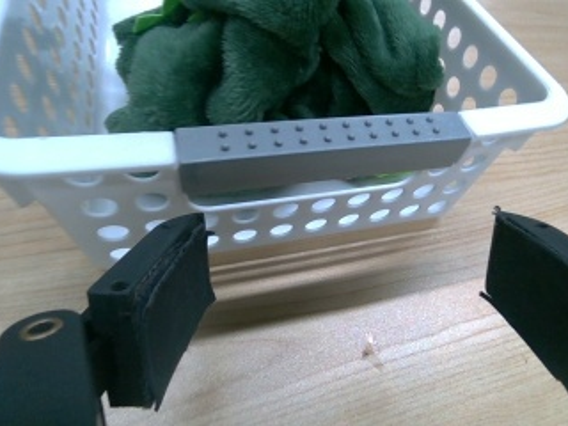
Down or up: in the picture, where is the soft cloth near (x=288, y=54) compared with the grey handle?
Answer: Up.
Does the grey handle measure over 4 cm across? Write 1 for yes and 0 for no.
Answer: 0
